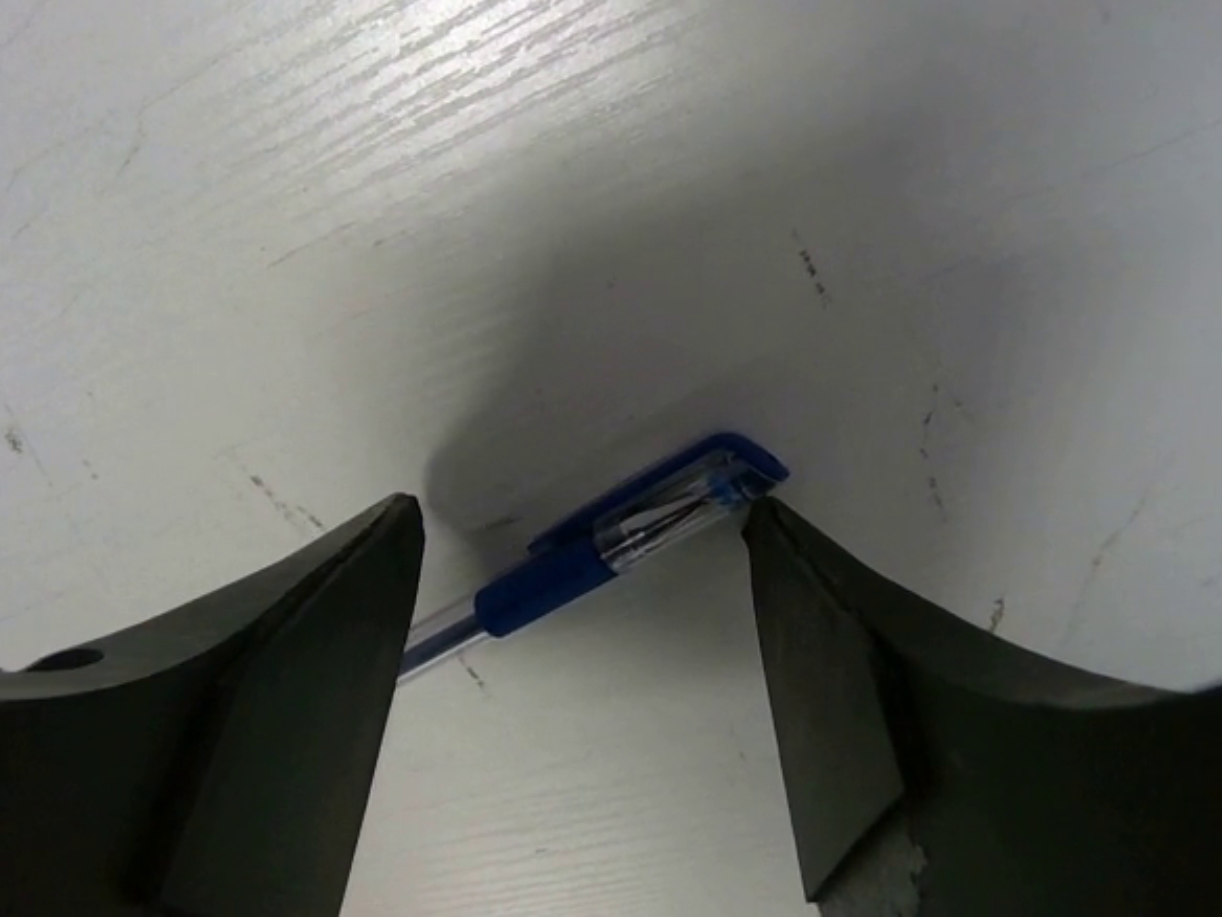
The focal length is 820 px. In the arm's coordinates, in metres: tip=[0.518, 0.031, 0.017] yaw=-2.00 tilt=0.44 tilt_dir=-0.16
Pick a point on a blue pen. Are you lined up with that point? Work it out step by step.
Blue pen: pixel (725, 472)
Spot straight below the gripper: (588, 509)
Gap right in the picture ≈ 0.024 m
Gap up in the picture ≈ 0.010 m
Picture right, in the arm's axes = (cos(yaw), sin(yaw)) = (cos(-2.00), sin(-2.00)) = (-0.416, -0.909)
Picture up, in the arm's axes = (-sin(yaw), cos(yaw)) = (0.909, -0.416)
Move = gap right × picture right + gap up × picture up = 0.024 × (-0.416, -0.909) + 0.010 × (0.909, -0.416) = (-0.001, -0.026) m
New position = tip + move = (0.518, 0.031) + (-0.001, -0.026) = (0.517, 0.005) m
Length of the move = √((-0.001)² + (-0.026)²) = 0.026 m
Lined up (within 0.02 m)? 0.026 ≥ 0.02, so no
